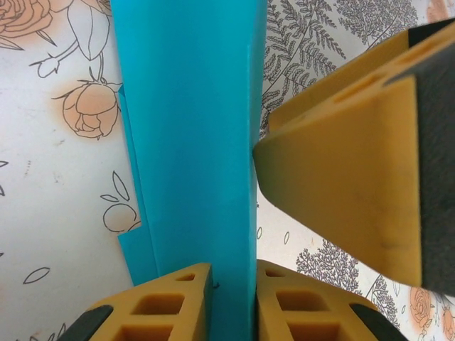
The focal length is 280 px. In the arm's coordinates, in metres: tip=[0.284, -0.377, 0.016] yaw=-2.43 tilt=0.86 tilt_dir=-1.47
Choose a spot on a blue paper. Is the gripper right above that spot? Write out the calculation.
Blue paper: at (166, 71)
Where the gripper would land: (230, 274)
Gap right in the image ≈ -0.028 m
Gap up in the image ≈ 0.062 m
Image right, in the arm's axes = (cos(yaw), sin(yaw)) = (cos(-2.43), sin(-2.43)) = (-0.757, -0.653)
Image up, in the arm's axes = (-sin(yaw), cos(yaw)) = (0.653, -0.757)
Move = gap right · image right + gap up · image up = -0.028 · (-0.757, -0.653) + 0.062 · (0.653, -0.757) = (0.062, -0.029) m
Goal = tip + move = (0.284, -0.377) + (0.062, -0.029) = (0.346, -0.406) m
Distance to move = √(0.062² + (-0.029)²) = 0.068 m
Lined up (within 0.02 m)? 0.068 ≥ 0.02, so no
